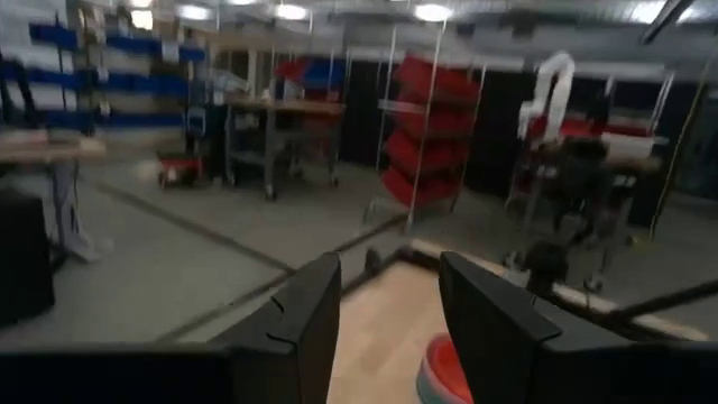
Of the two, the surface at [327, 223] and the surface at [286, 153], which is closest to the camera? The surface at [327, 223].
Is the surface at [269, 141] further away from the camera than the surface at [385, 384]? Yes.
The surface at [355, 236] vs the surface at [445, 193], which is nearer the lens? The surface at [355, 236].
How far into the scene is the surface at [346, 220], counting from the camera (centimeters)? 377 cm.
